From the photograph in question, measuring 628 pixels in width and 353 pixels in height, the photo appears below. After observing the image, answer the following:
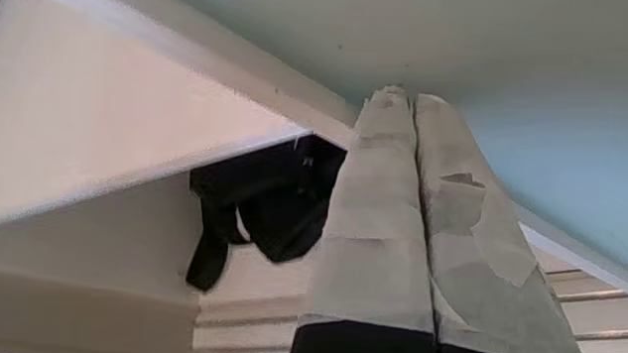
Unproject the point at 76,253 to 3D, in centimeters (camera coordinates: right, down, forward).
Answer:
(-33.5, 10.8, 93.2)

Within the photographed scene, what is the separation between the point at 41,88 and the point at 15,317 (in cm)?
39.9

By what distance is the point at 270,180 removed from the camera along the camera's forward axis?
0.951 metres

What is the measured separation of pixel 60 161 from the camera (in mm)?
545

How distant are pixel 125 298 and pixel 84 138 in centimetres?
52.9

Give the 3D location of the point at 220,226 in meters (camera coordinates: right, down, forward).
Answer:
(-0.152, 0.082, 1.076)

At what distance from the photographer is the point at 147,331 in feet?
3.366

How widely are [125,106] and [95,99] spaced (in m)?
0.051

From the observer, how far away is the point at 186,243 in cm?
108.6

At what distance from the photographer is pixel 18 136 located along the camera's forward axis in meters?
0.615

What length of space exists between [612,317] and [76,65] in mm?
599

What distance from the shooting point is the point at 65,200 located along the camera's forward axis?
1.730ft

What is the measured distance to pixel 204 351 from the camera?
106.2cm

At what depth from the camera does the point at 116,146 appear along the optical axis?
49.4 centimetres

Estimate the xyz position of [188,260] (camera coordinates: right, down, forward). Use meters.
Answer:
(-0.206, 0.138, 1.085)

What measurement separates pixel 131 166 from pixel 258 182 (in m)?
0.494

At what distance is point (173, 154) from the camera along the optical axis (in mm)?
445
